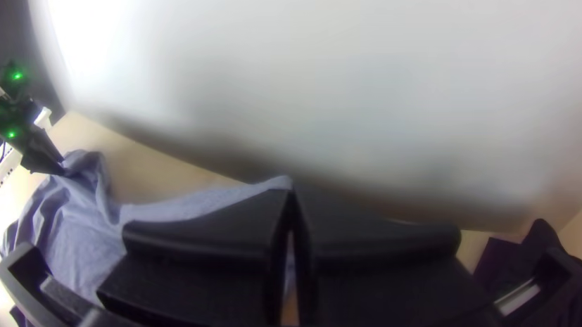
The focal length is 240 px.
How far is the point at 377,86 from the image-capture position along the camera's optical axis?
29.2cm

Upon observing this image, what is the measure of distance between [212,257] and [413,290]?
36 mm

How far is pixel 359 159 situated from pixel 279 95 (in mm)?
167

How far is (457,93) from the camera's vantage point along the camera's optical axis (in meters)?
0.25

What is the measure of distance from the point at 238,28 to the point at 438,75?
279 mm

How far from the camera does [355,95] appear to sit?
31.3cm

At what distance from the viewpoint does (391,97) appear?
0.30m

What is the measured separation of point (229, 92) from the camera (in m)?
0.38

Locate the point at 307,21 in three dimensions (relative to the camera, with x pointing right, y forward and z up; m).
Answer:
(0.021, 0.260, 0.174)

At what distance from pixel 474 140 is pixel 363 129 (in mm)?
182

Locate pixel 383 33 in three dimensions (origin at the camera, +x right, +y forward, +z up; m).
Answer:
(0.110, 0.240, 0.150)

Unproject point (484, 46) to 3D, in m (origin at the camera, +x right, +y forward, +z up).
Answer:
(0.238, 0.197, 0.130)

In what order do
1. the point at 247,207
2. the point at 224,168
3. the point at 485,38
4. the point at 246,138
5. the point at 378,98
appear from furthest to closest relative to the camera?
the point at 224,168
the point at 246,138
the point at 378,98
the point at 485,38
the point at 247,207

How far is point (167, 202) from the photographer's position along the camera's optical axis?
0.29 metres

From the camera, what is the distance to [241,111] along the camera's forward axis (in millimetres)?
405

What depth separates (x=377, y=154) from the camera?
37.1cm

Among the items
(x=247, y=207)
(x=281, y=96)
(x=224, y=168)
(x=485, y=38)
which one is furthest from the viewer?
(x=224, y=168)

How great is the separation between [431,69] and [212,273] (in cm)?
31.1

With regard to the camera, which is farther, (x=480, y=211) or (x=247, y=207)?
(x=480, y=211)

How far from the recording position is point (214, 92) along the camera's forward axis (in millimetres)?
395

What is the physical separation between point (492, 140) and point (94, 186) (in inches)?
25.27

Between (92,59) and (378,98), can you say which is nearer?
(378,98)

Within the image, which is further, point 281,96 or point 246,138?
point 246,138
